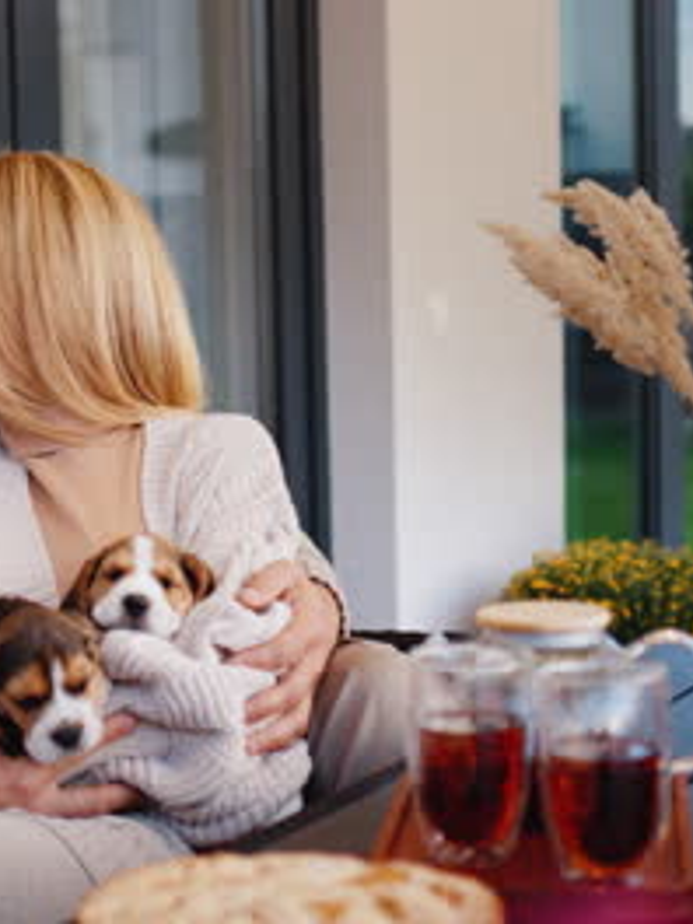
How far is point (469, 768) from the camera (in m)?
1.329
